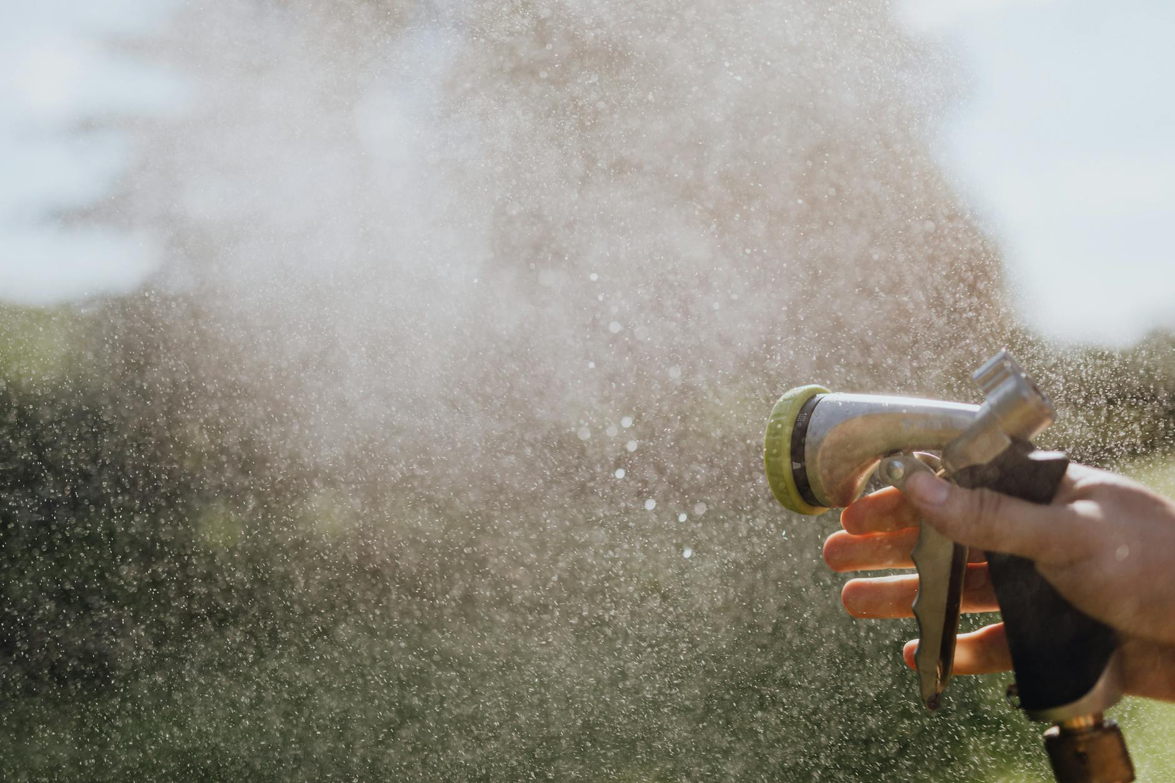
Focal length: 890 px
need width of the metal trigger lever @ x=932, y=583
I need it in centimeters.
roughly 1.9 centimeters
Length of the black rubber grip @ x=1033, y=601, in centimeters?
roughly 9.7 centimeters
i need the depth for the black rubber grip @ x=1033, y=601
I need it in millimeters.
roughly 334 millimeters
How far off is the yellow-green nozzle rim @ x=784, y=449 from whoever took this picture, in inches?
roughly 15.0 inches
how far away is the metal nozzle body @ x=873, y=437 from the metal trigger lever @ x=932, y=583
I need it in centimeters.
roughly 6.5 centimeters
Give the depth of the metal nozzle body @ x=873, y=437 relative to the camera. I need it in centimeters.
roughly 36.3 centimeters
